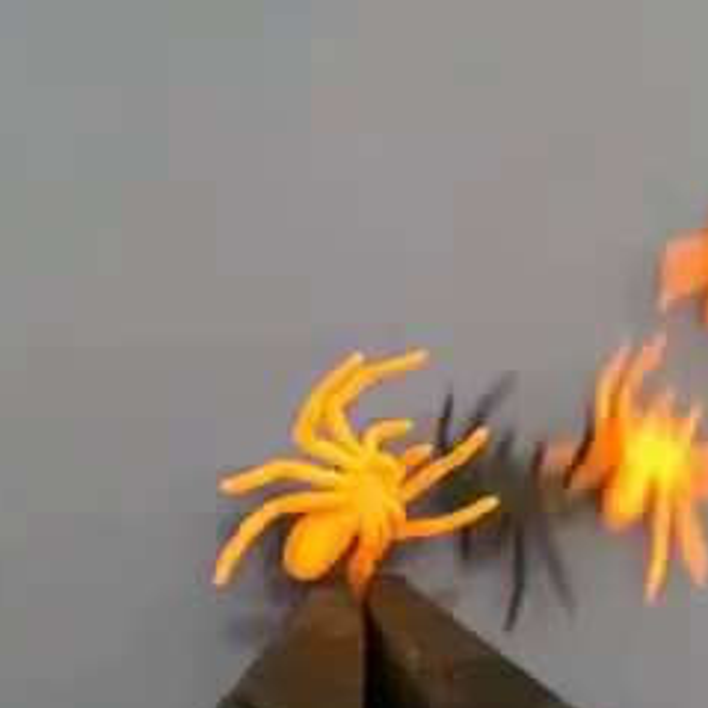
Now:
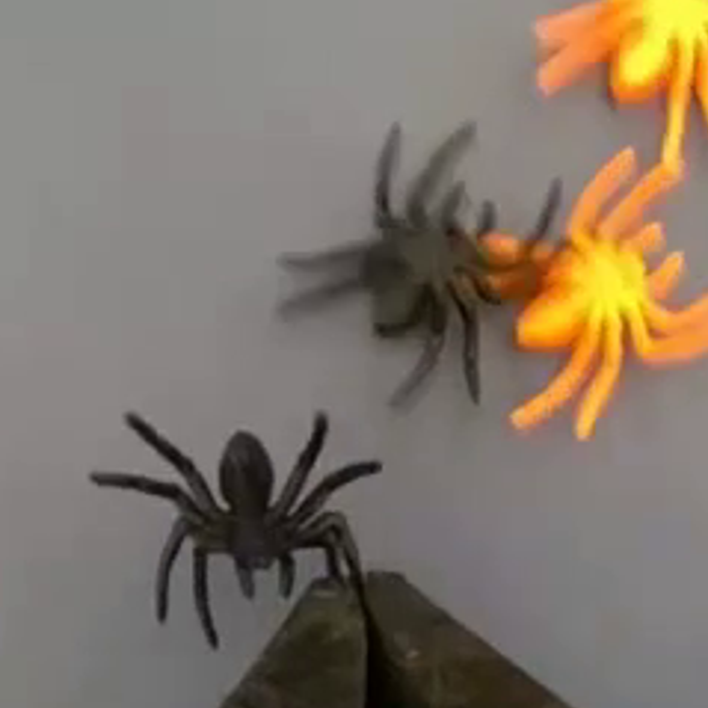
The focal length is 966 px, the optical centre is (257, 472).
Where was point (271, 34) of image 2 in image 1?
[443, 208]
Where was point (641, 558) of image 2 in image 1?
[687, 699]
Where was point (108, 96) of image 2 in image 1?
[299, 229]
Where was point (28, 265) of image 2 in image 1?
[208, 358]
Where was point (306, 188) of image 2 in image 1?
[455, 341]
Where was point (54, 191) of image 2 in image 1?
[241, 299]
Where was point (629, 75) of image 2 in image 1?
out of view
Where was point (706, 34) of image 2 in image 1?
out of view
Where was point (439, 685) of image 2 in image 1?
on the gripper
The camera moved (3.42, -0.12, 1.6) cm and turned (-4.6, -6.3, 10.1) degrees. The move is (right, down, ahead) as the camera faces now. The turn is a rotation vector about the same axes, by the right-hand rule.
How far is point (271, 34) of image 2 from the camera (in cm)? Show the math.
Match in image 1: (443, 208)
Lens distortion: small
Without the rotation = (443, 208) rotated by (4.6, 6.3, -10.1) degrees = (503, 75)
Disparity in x = 503 - 271 = 232 px
Pixels from centre = 503 - 257 = 246 px
Depth = (focal length * move right - pixels from centre * move ahead) / disparity = (966 * 3.42 - 246 * 1.6) / 232 = (3303.72 - 393.6) / 232 = 2910.12 / 232 = 12.5 cm
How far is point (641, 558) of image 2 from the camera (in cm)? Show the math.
Match in image 1: (687, 699)
Lens distortion: small
Without the rotation = (687, 699) rotated by (4.6, 6.3, -10.1) degrees = (843, 538)
Disparity in x = 843 - 641 = 202 px
Pixels from centre = 843 - 257 = 586 px
Depth = (focal length * move right - pixels from centre * move ahead) / disparity = (966 * 3.42 - 586 * 1.6) / 202 = (3303.72 - 937.6) / 202 = 2366.12 / 202 = 11.7 cm
